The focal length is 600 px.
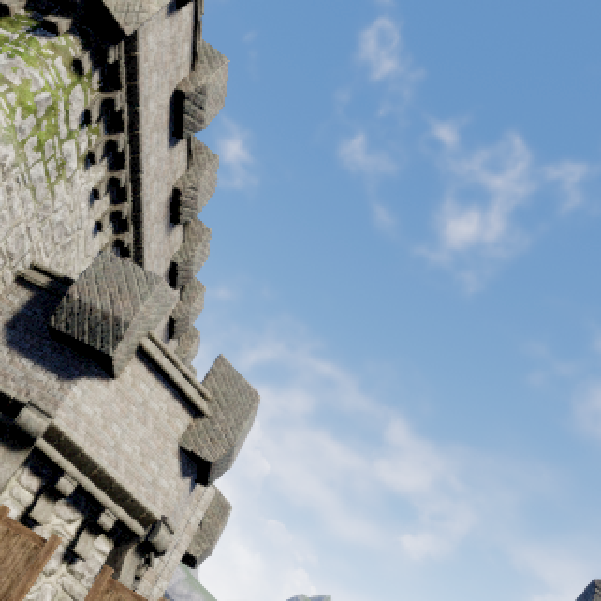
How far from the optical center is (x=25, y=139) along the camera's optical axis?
9.38m

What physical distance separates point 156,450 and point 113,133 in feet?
21.0

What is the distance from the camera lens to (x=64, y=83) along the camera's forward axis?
9801mm

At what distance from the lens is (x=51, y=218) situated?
11.2m

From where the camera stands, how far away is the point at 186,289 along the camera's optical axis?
2100cm

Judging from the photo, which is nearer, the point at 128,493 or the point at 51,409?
the point at 51,409

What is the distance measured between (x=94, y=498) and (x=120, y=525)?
2.75 ft

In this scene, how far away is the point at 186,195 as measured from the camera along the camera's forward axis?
51.9ft

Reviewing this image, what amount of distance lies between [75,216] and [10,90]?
3.57 metres

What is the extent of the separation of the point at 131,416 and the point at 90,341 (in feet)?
5.62

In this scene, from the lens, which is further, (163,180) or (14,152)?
(163,180)

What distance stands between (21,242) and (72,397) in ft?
10.2

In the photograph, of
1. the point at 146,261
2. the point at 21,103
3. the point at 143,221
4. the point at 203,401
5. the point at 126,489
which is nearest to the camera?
the point at 21,103

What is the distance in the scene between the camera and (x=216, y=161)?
16480 millimetres

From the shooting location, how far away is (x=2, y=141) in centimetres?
886

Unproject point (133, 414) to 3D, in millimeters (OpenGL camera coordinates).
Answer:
(-3149, -2092, -10774)

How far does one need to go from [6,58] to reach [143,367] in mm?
5816

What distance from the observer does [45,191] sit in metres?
10.6

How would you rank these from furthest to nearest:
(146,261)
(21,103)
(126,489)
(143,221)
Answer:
(146,261) > (143,221) > (126,489) > (21,103)

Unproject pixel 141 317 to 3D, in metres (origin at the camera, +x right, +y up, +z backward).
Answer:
(-2.91, -0.28, -10.39)

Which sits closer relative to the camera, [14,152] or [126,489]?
[14,152]

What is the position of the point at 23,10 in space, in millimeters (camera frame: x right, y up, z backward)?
(-4930, 5132, -9892)

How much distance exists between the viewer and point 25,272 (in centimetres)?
1085
